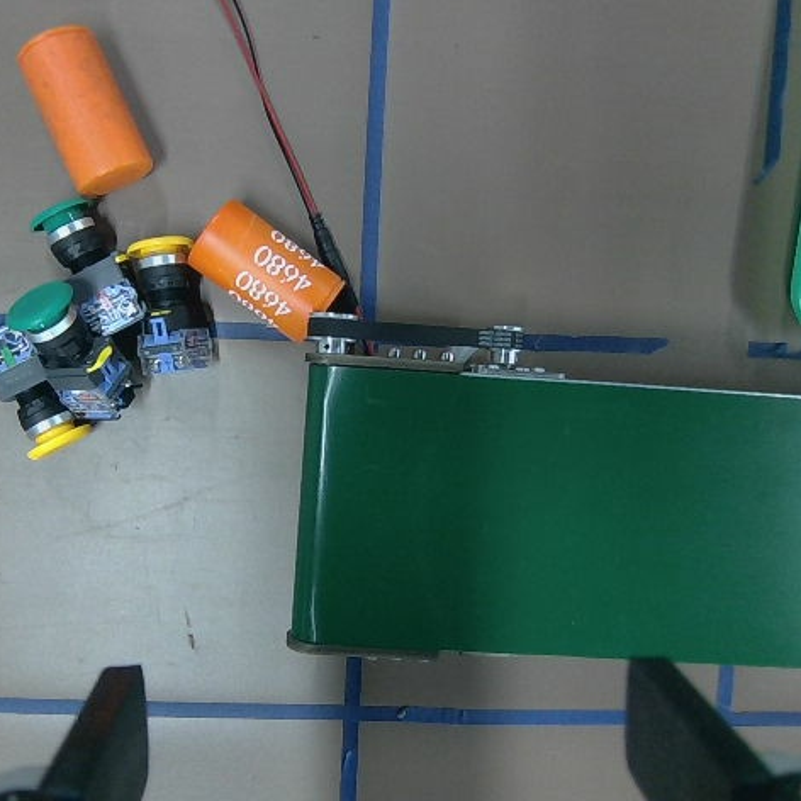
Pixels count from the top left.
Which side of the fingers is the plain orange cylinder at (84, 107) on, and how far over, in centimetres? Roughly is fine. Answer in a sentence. Taken left-right from the claw, the plain orange cylinder at (84, 107) is located 14cm to the left.
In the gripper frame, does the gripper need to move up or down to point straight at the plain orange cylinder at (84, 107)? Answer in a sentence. In the gripper frame, the vertical direction toward the plain orange cylinder at (84, 107) is up.
